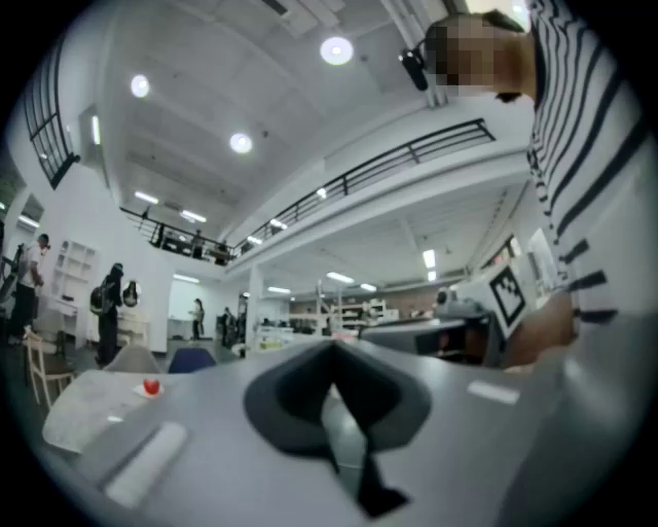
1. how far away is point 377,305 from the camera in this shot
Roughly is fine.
Close to 639 centimeters.
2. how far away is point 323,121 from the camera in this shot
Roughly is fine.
Close to 336 centimeters.
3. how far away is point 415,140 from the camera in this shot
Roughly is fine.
Close to 203 centimeters.
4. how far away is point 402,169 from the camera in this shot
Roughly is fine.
Close to 225 centimeters.
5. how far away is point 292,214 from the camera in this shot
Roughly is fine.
Close to 378 centimeters.
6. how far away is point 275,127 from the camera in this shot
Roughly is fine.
Close to 338 centimeters.
